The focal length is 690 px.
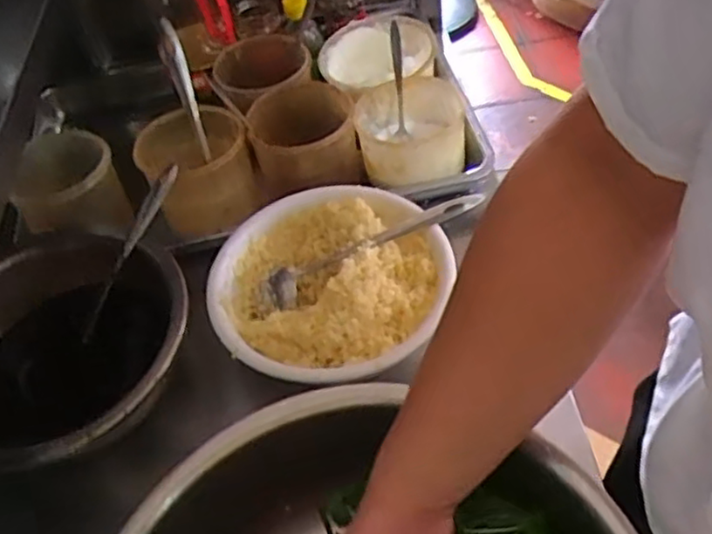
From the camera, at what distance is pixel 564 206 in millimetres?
380

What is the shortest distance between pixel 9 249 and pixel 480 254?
57.1 centimetres

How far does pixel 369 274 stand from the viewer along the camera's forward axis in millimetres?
692

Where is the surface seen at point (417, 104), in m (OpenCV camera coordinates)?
(0.079, -0.208, 0.884)

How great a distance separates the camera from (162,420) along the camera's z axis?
0.765 metres

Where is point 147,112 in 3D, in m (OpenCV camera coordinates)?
(-0.338, -0.250, 1.122)

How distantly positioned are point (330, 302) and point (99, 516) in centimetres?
31.7

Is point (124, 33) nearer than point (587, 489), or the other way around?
point (587, 489)

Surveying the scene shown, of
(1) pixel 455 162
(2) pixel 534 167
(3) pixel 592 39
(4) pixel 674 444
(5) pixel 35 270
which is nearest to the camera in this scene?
(3) pixel 592 39

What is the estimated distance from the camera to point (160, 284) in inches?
29.87

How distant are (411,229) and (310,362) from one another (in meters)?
0.182

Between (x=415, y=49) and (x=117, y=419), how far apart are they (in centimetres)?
61.2

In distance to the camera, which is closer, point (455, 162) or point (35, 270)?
point (35, 270)

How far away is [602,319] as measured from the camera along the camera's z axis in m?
0.404

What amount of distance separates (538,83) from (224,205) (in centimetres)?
192.6

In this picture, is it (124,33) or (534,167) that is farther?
(124,33)

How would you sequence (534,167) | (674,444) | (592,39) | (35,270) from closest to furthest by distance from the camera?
(592,39) → (534,167) → (674,444) → (35,270)

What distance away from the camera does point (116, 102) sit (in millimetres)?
1094

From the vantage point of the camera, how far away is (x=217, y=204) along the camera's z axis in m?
0.810

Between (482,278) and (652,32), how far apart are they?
0.159m

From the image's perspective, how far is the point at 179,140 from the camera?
0.853 m

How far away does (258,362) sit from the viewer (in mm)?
647

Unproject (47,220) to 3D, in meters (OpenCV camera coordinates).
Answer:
(-0.340, -0.051, 0.761)
